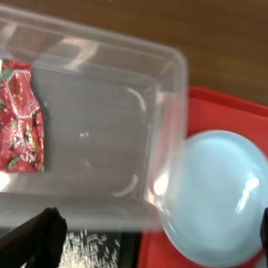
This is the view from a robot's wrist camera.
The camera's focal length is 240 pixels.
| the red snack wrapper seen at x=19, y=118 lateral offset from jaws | 0.169 m left |
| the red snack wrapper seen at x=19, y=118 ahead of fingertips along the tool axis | 0.189 m |
